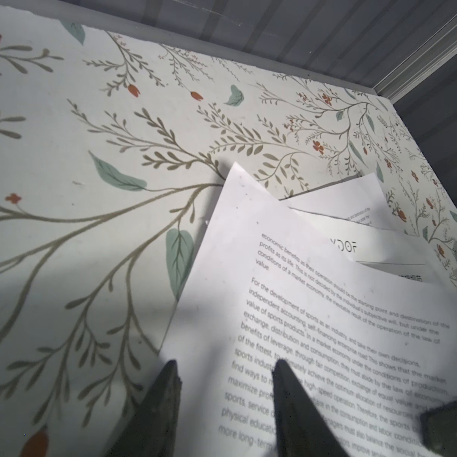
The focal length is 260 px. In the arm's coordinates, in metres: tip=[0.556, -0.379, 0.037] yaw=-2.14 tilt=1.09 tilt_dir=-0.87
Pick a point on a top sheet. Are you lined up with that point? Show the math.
Top sheet: pixel (353, 316)
Spot straight below the gripper: (204, 379)
Gap right in the picture ~ 0.106 m
Gap up in the picture ~ 0.035 m
Picture right, in the arm's axes = (cos(yaw), sin(yaw)) = (cos(-2.14), sin(-2.14)) = (-0.539, -0.842)
Picture up, in the arm's axes = (-sin(yaw), cos(yaw)) = (0.842, -0.539)
Move = gap right * picture right + gap up * picture up = 0.106 * (-0.539, -0.842) + 0.035 * (0.842, -0.539) = (-0.028, -0.108) m
Goal = tip + move = (0.556, -0.379) + (-0.028, -0.108) = (0.528, -0.487) m
Distance to move = sqrt((-0.028)**2 + (-0.108)**2) = 0.112 m
Lined up (within 0.02 m)? 0.112 >= 0.02, so no
